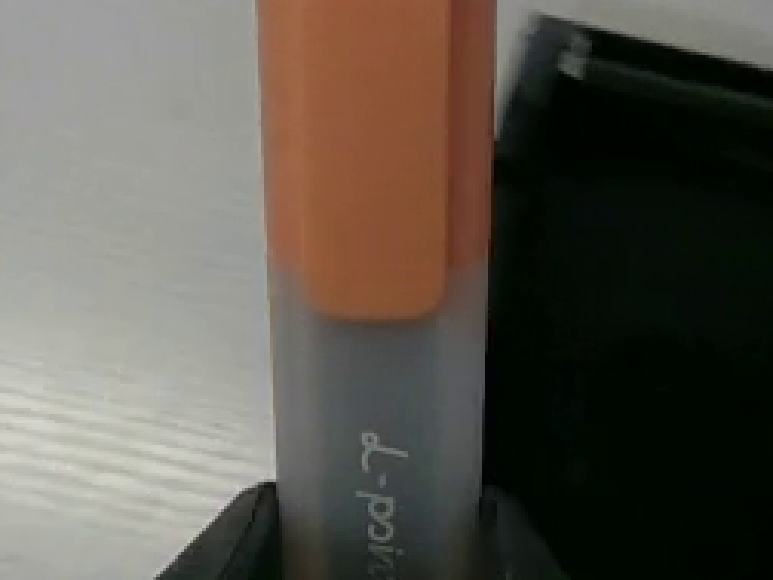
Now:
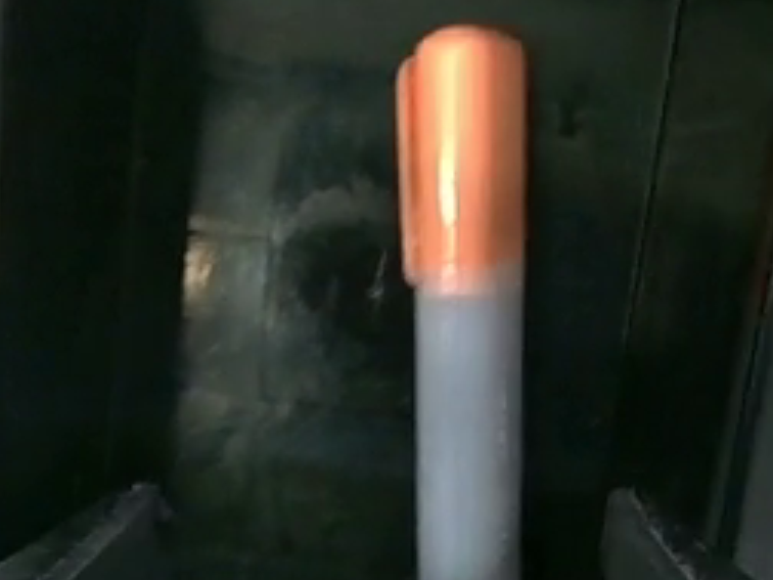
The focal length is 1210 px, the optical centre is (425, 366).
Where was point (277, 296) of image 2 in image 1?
[588, 385]
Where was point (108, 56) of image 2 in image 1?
[522, 211]
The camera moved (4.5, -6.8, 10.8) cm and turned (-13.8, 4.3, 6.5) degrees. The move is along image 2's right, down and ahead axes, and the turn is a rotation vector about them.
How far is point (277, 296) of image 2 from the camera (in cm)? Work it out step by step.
In image 1: (588, 385)
Lens distortion: small
Corrected for the turn = (588, 385) rotated by (13.8, -4.3, -6.5) degrees = (484, 76)
Disparity in y = 76 − 296 = -220 px
Pixels from centre = 76 − 366 = -290 px
Depth = (focal length × move down − pixels from centre × move ahead) / disparity = (1210 × (-6.8) − (-290) × 10.8) / (-220) = (-8228 − (-3132)) / (-220) = -5096 / (-220) = 23.2 cm
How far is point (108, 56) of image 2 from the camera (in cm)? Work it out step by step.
In image 1: (522, 211)
Lens distortion: small
Corrected for the turn = (522, 211) rotated by (13.8, -4.3, -6.5) degrees = (397, -105)
Disparity in x = 397 − 108 = 289 px
Pixels from centre = 397 − 425 = -28 px
Depth = (focal length × move right − pixels from centre × move ahead) / disparity = (1210 × 4.5 − (-28) × 10.8) / 289 = (5445 − (-302.4)) / 289 = 5747.4 / 289 = 19.9 cm
